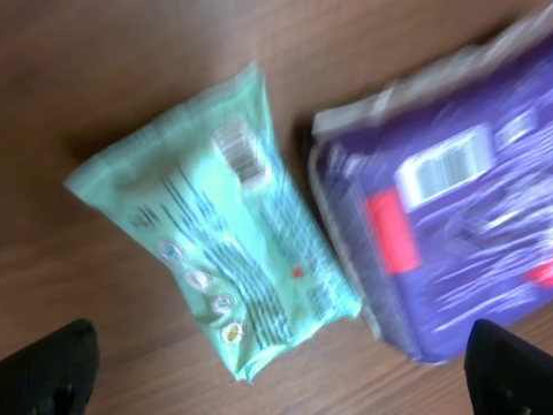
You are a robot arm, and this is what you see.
Which direction, left or right as seen by the camera, moves the barcode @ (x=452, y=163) horizontally farther from the green packet @ (x=190, y=185)?
right

Is a right pan the correct fix for the green packet @ (x=190, y=185) being off-centre?
no

